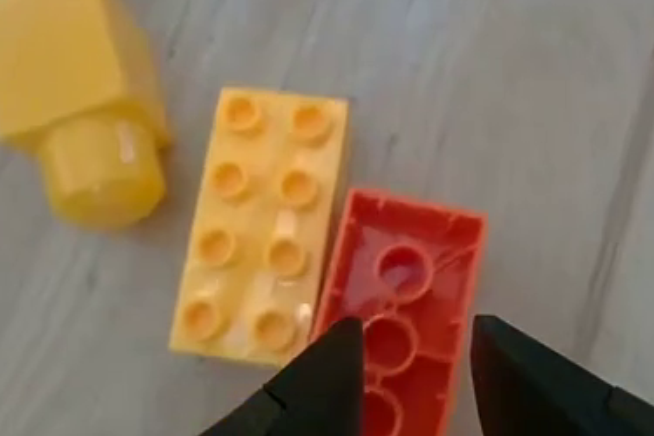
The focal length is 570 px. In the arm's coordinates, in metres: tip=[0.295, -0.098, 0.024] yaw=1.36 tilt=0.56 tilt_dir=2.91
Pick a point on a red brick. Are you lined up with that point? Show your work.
Red brick: pixel (396, 340)
Spot straight below the gripper: (412, 334)
Offset right in the image ≈ -0.003 m
Offset up in the image ≈ -0.002 m
Image right, in the arm's axes = (cos(yaw), sin(yaw)) = (cos(1.36), sin(1.36)) = (0.209, 0.978)
Image up, in the arm's axes = (-sin(yaw), cos(yaw)) = (-0.978, 0.209)
Move = offset right · image right + offset up · image up = -0.003 · (0.209, 0.978) + (-0.002) · (-0.978, 0.209) = (0.001, -0.003) m
New position = tip + move = (0.295, -0.098) + (0.001, -0.003) = (0.296, -0.101) m
Distance to move = √(0.001² + (-0.003)²) = 0.003 m
Lined up (within 0.02 m)? 0.003 < 0.02, so yes
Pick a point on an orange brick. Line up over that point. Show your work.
Orange brick: pixel (262, 217)
Spot straight below the gripper: (412, 334)
Offset right in the image ≈ -0.032 m
Offset up in the image ≈ 0.027 m
Image right, in the arm's axes = (cos(yaw), sin(yaw)) = (cos(1.36), sin(1.36)) = (0.209, 0.978)
Image up, in the arm's axes = (-sin(yaw), cos(yaw)) = (-0.978, 0.209)
Move = offset right · image right + offset up · image up = -0.032 · (0.209, 0.978) + 0.027 · (-0.978, 0.209) = (-0.033, -0.026) m
New position = tip + move = (0.295, -0.098) + (-0.033, -0.026) = (0.262, -0.124) m
Distance to move = √((-0.033)² + (-0.026)²) = 0.042 m
Lined up before the move (within 0.02 m)? 0.042 ≥ 0.02, so no
